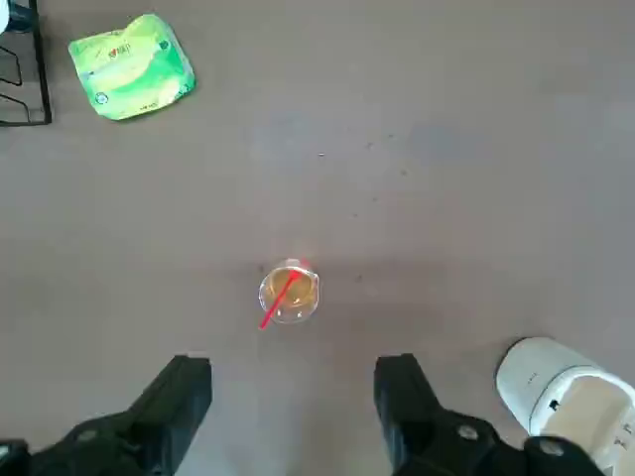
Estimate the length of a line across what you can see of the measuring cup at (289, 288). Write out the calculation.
True span ~ 9.8 cm
Endpoints: (289, 259), (289, 322)
Apparent span = 322 - 259 = 63 px
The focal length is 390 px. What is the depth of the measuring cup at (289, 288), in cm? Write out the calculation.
Depth = focal length * true span / apparent span = 390 * 9.8 / 63 = 60.7 cm
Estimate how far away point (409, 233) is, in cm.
58.9
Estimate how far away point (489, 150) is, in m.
0.57
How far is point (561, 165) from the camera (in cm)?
57.6
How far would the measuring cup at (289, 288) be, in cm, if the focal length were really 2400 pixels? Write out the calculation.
Depth = focal length * true span / apparent span = 2400 * 9.8 / 63 = 373.3 cm
